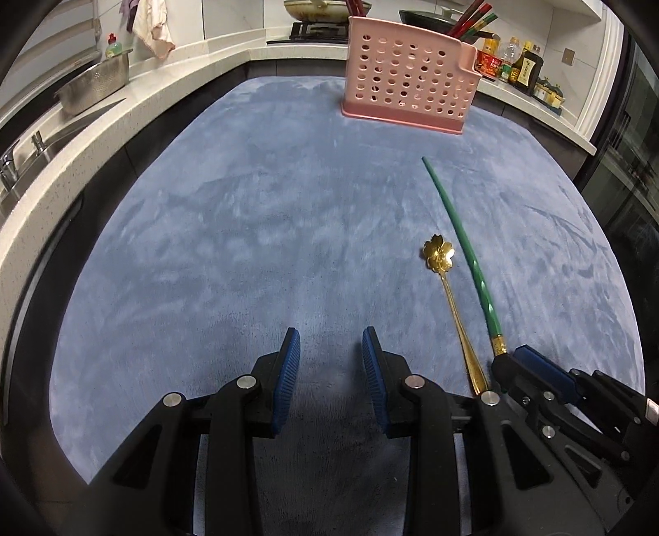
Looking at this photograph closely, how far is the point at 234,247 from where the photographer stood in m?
0.172

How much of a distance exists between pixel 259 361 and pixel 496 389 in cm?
14.3

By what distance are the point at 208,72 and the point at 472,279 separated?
22.69 inches

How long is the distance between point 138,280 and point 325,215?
156 mm

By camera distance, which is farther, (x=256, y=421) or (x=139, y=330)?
(x=139, y=330)

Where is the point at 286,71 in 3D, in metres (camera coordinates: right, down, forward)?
(-0.125, -0.562, 0.558)

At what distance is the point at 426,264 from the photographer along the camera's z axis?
6.77 inches

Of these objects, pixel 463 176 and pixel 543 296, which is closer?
pixel 543 296

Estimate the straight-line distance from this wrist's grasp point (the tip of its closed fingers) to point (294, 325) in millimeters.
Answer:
25

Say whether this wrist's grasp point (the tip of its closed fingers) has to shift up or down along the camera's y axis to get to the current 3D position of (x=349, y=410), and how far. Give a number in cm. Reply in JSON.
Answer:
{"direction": "down", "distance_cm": 4.1}

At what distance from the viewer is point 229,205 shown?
195mm

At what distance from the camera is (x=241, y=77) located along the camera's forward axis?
1.732 feet

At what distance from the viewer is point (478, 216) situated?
206 mm

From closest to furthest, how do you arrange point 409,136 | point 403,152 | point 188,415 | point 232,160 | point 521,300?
point 188,415 < point 521,300 < point 232,160 < point 403,152 < point 409,136

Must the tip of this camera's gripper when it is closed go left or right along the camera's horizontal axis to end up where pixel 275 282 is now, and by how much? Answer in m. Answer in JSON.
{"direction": "left", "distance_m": 0.034}

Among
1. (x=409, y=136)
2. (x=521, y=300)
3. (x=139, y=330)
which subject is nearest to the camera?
(x=139, y=330)

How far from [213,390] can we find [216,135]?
0.941ft

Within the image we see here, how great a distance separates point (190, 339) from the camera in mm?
134

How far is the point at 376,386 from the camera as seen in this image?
0.282 ft

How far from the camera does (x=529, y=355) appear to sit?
0.118 metres

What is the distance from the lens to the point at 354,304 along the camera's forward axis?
6.04 inches

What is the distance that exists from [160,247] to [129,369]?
0.098 meters

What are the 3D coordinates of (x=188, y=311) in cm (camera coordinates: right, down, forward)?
(-9.2, 2.8, 14.4)

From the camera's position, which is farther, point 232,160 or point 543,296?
point 232,160

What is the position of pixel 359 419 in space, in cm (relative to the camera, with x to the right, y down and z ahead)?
(1.6, 8.0, 11.7)

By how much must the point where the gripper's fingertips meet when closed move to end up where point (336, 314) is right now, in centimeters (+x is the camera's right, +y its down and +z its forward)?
(0.4, -0.7, 1.9)

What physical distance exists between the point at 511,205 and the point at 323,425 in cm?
27.7
